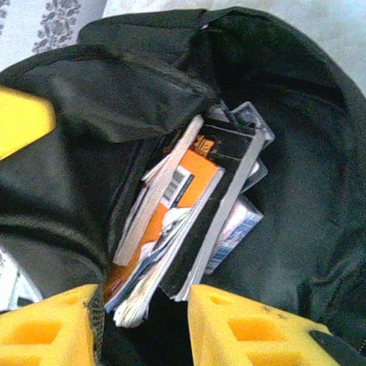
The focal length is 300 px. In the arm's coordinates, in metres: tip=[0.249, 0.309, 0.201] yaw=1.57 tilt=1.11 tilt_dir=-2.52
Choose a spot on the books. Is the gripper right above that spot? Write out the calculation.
Books: at (193, 214)
Going straight down, the gripper lands at: (343, 297)
Offset right in the image ≈ -0.072 m
Offset up in the image ≈ 0.062 m
Image right, in the arm's axes = (cos(yaw), sin(yaw)) = (cos(1.57), sin(1.57)) = (0.001, 1.000)
Image up, in the arm's axes = (-sin(yaw), cos(yaw)) = (-1.000, 0.001)
Move = offset right * image right + offset up * image up = -0.072 * (0.001, 1.000) + 0.062 * (-1.000, 0.001) = (-0.062, -0.072) m
Goal = tip + move = (0.249, 0.309) + (-0.062, -0.072) = (0.187, 0.237) m
Length of the move = sqrt((-0.062)^2 + (-0.072)^2) = 0.095 m
Lined up (within 0.02 m)? 0.095 >= 0.02, so no
